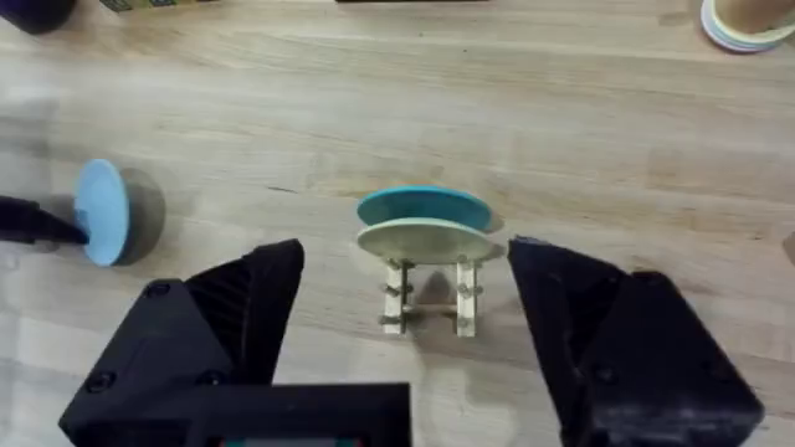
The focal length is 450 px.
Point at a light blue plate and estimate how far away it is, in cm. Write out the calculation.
Position in the image: (101, 203)
Edges: (102, 160), (102, 265)
Apparent size = 265 − 160 = 105 px
Real size ≈ 11.5 cm
Depth = focal length × real size / apparent size = 450 × 11.5 / 105 = 49.3 cm
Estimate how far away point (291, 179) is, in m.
0.488
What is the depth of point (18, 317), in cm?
50.8
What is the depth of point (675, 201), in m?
0.418
